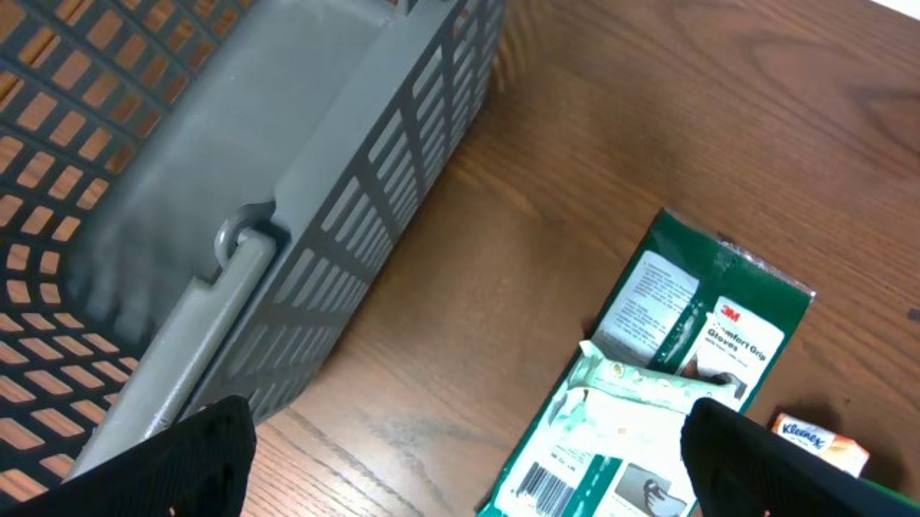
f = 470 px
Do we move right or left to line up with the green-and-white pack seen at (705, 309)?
right

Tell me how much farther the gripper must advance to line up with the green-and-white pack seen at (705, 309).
25.3 cm

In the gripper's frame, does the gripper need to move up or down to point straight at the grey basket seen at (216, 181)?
down

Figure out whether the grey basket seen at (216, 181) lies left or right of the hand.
left

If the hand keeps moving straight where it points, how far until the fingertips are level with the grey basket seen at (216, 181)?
32.0 cm

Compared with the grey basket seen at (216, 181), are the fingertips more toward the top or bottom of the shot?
bottom

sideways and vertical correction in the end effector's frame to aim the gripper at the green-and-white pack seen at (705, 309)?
19.7 cm right, 13.2 cm down

